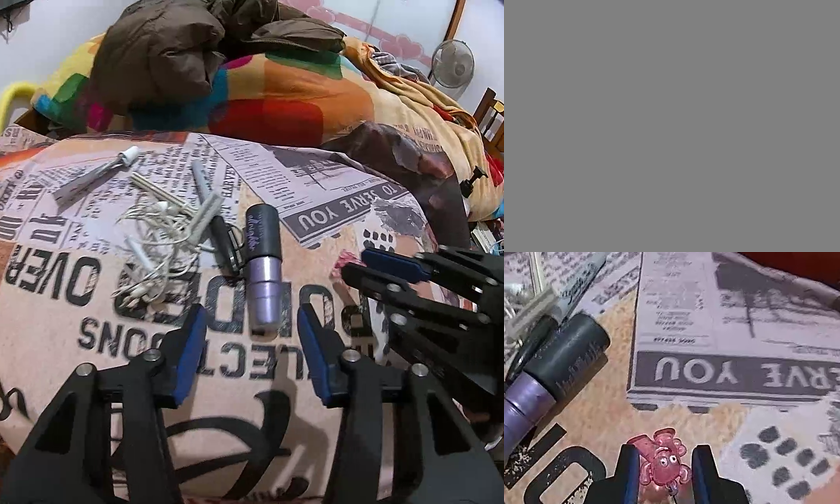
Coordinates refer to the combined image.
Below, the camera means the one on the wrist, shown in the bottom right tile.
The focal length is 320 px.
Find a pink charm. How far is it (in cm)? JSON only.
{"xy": [662, 464], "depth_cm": 13.6}
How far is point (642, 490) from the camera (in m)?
0.134
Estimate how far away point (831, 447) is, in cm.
14.1
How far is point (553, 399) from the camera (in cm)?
14.9
